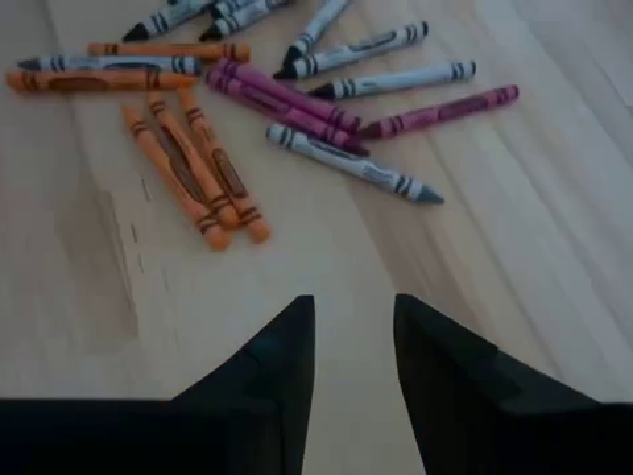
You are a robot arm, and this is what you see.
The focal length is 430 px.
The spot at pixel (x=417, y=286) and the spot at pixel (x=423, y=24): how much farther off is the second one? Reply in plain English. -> About 4.8 centimeters further away.
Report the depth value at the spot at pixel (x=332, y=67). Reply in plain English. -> Somewhere near 23.2 centimeters.
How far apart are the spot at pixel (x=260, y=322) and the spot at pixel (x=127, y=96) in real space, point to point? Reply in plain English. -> Looks like 13.4 centimeters.
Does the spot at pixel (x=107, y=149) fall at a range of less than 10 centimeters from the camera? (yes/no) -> No.
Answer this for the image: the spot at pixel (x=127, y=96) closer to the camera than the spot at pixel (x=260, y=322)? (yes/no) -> No.
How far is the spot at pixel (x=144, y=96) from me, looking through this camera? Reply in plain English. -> Depth: 21.7 centimeters.
